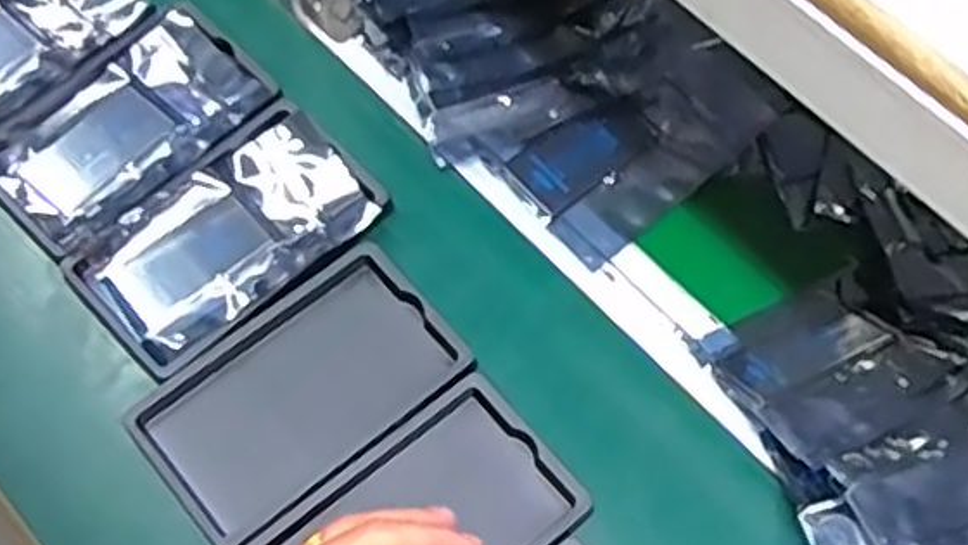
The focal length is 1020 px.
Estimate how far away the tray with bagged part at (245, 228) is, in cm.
55.6
